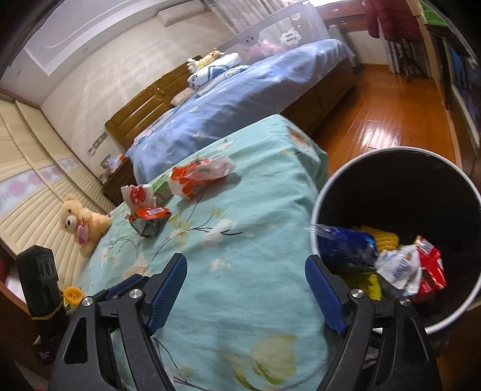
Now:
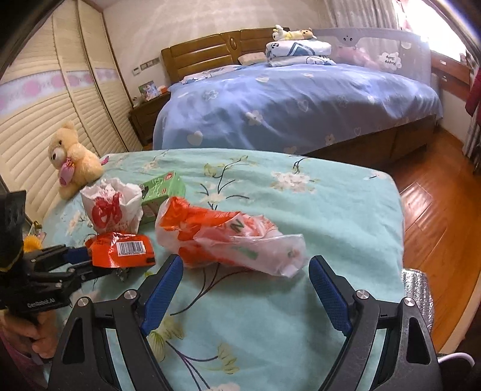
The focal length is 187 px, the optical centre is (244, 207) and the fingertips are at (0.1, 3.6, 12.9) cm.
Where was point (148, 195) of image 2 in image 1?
[155, 190]
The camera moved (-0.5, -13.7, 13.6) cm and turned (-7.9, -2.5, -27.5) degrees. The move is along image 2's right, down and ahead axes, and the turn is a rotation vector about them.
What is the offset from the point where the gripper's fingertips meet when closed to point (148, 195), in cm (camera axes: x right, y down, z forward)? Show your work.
Same point in image 1: (155, 190)
Lens distortion: too large to triangulate
Estimated depth ≈ 19.1 cm
Right of the camera ≈ -10.9 cm
Down from the camera ≈ -1.4 cm
Offset = (right, down, depth) - fingertips = (-10.9, -1.4, 19.1) - (0.1, 3.6, 12.9) = (-11.0, -5.0, 6.2) cm
Would the fingertips close on that exact spot? no
